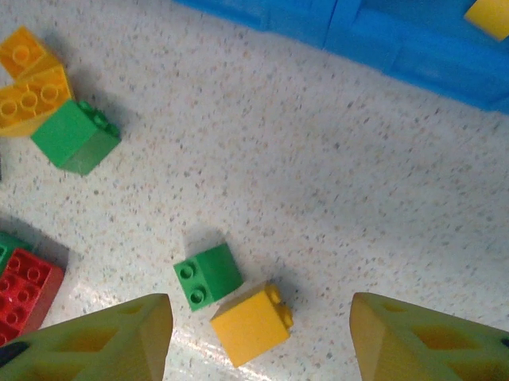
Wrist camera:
Would a gripper entering from the left border of the photo reach the green lego at (76,138) sooner than one entering from the right border? Answer: yes
Which way would a fan aimed from the yellow cube at (251,323) at the green lego at (76,138) push the air, right or left as seen by the camera? Answer: left
Explaining to a person looking back at the camera: is the yellow cube at (251,323) on their right or left relative to the small green brick at (9,242)? Answer: left
